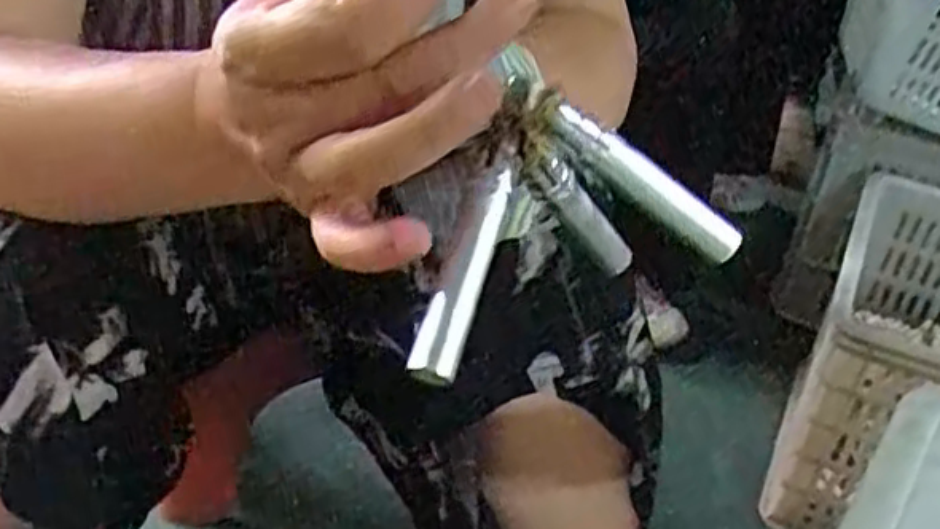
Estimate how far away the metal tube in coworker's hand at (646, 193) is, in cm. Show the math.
Edges: (554, 110), (734, 254)
Physical span ≈ 7.5 cm
Apparent span = √((734 - 554)² + (254 - 110)²) = 231 px
Focal length ≈ 1000 px
Distance from the camera = focal length × physical span / apparent span = 1000 × 7.5 / 231 = 32.5 cm
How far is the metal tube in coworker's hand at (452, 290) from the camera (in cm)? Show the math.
Edges: (501, 172), (427, 382)
Physical span ≈ 6.8 cm
Apparent span = √((501 - 427)² + (382 - 172)²) = 223 px
Distance from the camera = focal length × physical span / apparent span = 1000 × 6.8 / 223 = 30.5 cm
